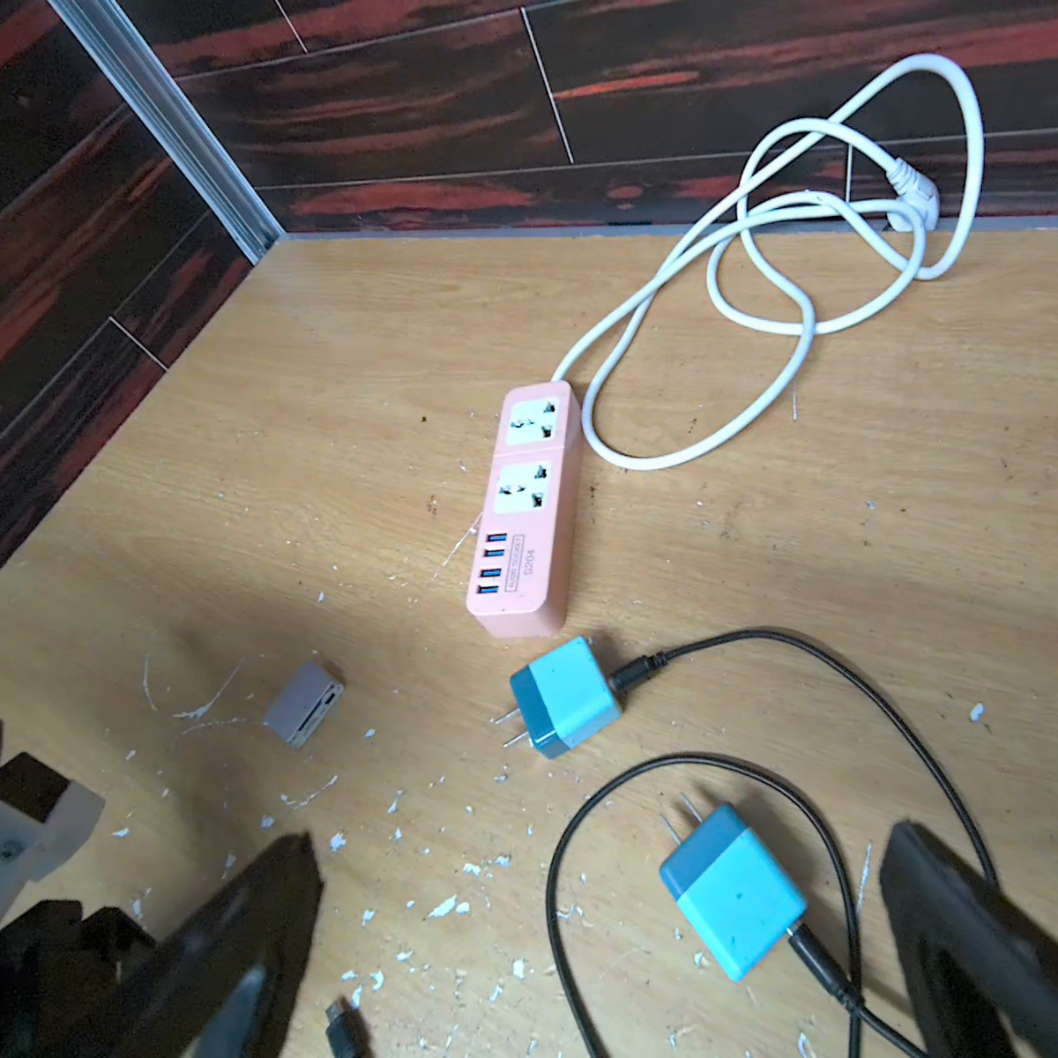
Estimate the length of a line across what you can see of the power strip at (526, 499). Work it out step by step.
True size ≈ 16.0 cm
Opposite edges: (512, 638), (538, 383)
Size in pixels = √((538 − 512)² + (638 − 383)²) = 256 px
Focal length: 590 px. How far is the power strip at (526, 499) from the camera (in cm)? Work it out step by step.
Depth = focal length × true size / size in pixels = 590 × 16.0 / 256 = 36.9 cm
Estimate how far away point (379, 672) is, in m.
0.36
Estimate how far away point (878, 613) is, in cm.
29.4
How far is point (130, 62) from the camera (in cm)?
57.4
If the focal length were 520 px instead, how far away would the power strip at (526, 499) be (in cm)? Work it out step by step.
Depth = focal length × true size / size in pixels = 520 × 16.0 / 256 = 32.5 cm
